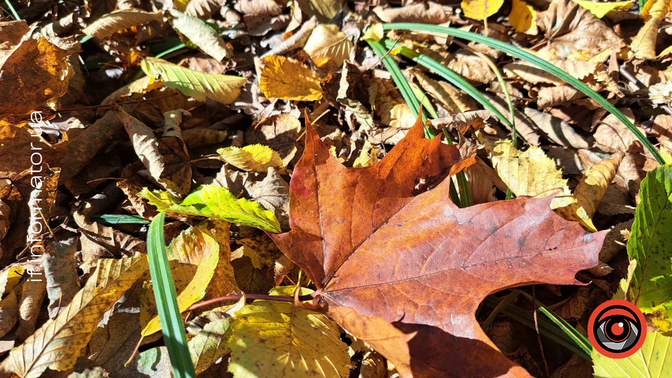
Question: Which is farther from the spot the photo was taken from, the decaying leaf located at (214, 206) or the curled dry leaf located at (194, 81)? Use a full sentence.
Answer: Of the pair the decaying leaf located at (214, 206) and the curled dry leaf located at (194, 81), the one farther out is the curled dry leaf.

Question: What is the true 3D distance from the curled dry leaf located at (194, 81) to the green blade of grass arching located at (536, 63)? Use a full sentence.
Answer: The real-world distance between the curled dry leaf located at (194, 81) and the green blade of grass arching located at (536, 63) is approximately 16.3 centimetres.

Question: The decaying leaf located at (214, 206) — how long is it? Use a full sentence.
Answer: At its longest, the decaying leaf located at (214, 206) measures roughly 5.3 centimetres.

